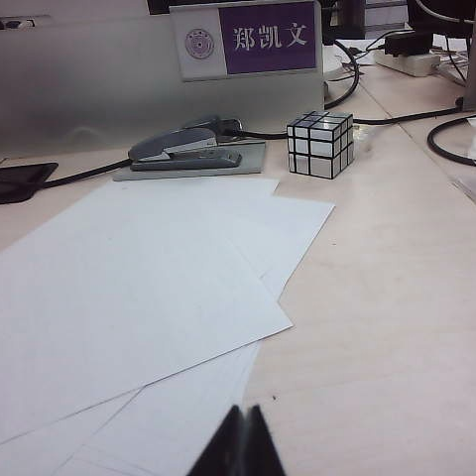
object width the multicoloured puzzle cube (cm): 7
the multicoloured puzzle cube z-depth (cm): 48
